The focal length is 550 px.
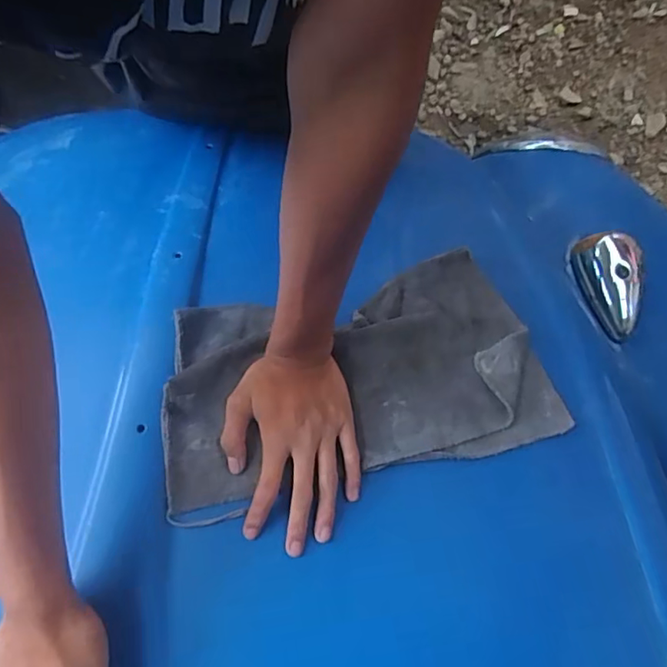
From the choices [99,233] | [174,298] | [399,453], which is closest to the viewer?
[399,453]

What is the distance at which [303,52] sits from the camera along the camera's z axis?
0.988 ft

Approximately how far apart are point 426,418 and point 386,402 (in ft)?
0.128

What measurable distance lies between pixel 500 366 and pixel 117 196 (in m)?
0.457

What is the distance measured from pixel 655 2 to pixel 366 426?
166.9cm

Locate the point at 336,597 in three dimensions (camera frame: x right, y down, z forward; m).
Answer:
(0.003, 0.240, 0.503)

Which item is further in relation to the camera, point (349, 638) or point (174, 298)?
point (174, 298)

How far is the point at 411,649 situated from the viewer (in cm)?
48.9

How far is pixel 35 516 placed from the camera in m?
0.370

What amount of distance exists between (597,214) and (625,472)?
1.426 ft

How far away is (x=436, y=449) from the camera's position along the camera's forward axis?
1.600ft

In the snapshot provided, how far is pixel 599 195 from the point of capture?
32.31 inches

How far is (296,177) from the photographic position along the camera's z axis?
353 mm

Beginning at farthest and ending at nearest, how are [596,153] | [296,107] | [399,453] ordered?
[596,153], [399,453], [296,107]

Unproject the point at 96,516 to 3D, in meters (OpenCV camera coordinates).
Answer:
(-0.198, 0.152, 0.463)

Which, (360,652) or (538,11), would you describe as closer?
(360,652)

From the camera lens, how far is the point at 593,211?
2.656 ft

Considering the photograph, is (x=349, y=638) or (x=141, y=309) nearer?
(x=349, y=638)

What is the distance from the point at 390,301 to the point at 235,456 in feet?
0.706

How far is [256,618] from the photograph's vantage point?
47.1cm

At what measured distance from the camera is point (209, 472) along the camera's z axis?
1.552 feet

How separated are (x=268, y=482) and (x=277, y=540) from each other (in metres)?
0.091

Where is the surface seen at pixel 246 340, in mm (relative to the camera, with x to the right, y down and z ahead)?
(-83, 6, 526)
